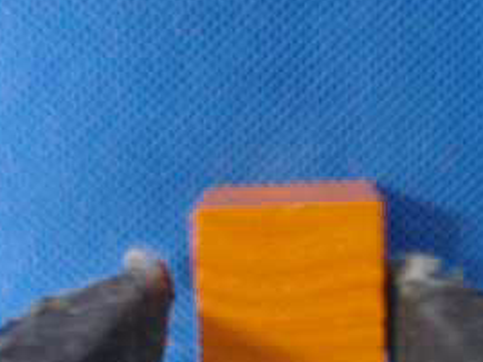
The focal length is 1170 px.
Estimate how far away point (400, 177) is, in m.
0.175
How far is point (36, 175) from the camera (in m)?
0.175
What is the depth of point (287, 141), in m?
0.174
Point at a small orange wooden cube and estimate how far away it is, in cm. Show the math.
Pixel: (291, 287)
Edges: (194, 291), (387, 281)
Apparent span = sqrt((387 - 194)^2 + (291 - 281)^2) = 193 px
True span ≈ 2.7 cm
Distance = focal length * true span / apparent span = 1170 * 2.7 / 193 = 16.4 cm
